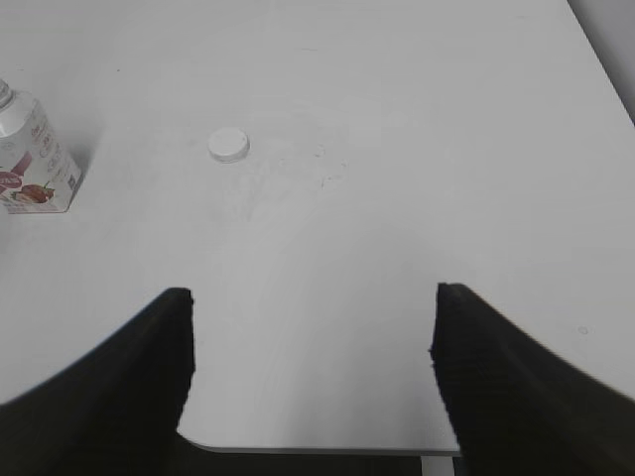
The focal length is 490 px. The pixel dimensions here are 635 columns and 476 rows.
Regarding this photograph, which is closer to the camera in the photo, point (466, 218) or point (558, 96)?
point (466, 218)

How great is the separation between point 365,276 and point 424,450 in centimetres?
13.3

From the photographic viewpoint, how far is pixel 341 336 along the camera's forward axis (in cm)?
36.4

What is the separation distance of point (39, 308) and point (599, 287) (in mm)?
438

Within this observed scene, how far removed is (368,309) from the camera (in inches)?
14.81

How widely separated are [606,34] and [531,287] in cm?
38.2

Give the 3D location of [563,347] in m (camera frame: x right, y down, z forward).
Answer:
(0.175, 0.092, 0.353)

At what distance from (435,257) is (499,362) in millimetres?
324

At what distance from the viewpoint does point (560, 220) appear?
421mm

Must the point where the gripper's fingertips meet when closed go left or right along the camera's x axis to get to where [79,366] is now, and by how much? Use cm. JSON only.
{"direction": "left", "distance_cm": 4.0}

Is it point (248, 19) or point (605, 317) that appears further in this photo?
point (248, 19)

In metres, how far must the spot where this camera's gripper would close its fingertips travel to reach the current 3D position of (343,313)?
0.259

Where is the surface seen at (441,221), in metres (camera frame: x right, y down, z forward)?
(0.106, 0.001, 0.425)

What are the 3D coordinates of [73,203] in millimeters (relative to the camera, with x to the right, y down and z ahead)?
(-226, -15, 450)

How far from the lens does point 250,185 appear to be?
0.457 meters

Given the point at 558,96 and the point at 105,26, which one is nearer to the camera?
the point at 558,96

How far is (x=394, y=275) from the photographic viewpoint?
39.4 cm

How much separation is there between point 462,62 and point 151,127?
0.352 metres

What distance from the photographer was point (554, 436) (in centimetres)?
6.6

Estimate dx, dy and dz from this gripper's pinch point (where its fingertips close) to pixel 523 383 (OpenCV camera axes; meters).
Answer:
(0.033, 0.000, -0.044)

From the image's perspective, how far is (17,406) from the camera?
0.072m

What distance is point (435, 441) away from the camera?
0.319m

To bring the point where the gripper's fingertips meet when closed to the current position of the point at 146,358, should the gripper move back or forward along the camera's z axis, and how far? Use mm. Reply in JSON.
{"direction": "back", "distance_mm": 31}

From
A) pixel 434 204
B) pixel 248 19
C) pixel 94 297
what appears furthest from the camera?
pixel 248 19

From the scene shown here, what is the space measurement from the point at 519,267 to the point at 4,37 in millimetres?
662

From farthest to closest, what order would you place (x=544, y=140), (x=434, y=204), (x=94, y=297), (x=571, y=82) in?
(x=571, y=82)
(x=544, y=140)
(x=434, y=204)
(x=94, y=297)

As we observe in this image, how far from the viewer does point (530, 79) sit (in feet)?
1.762
